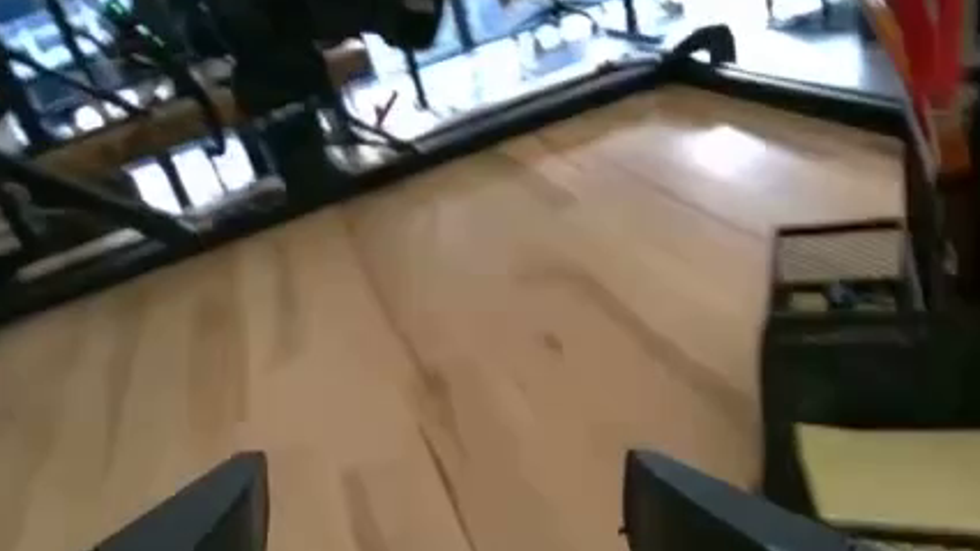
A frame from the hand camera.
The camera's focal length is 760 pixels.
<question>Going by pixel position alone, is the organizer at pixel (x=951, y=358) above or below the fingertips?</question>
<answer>above</answer>
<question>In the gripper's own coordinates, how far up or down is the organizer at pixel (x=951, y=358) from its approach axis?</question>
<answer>0.035 m down</answer>
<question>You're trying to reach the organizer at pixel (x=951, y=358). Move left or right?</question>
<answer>right</answer>
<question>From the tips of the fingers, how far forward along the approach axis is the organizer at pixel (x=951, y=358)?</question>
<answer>about 0.142 m</answer>
